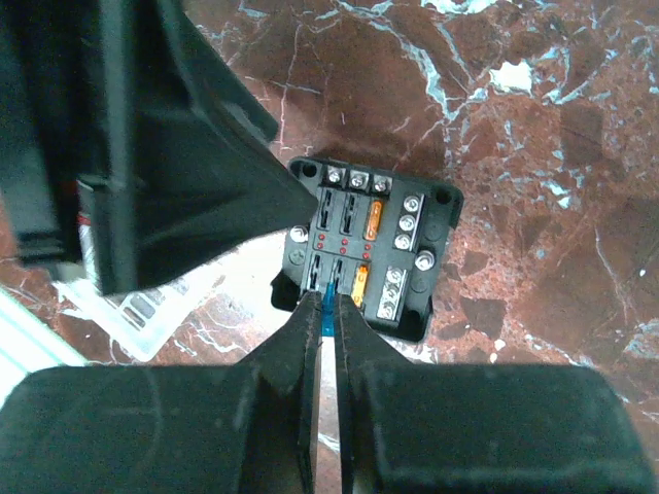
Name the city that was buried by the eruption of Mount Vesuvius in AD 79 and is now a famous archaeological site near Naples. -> Pompeii was buried by the eruption of Mount Vesuvius in AD 79.
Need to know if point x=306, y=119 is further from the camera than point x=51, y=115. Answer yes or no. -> Yes
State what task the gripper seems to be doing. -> Inserting a fuse into a fuse block.
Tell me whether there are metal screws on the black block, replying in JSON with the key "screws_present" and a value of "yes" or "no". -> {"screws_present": "yes"}
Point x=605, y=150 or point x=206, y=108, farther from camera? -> That's point x=605, y=150.
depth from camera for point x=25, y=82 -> Estimated at 8.5 cm.
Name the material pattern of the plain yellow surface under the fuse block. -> It's not plain yellow; it's reddish-brown with marble-like veins.
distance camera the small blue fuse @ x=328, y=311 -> Roughly 12.4 cm.
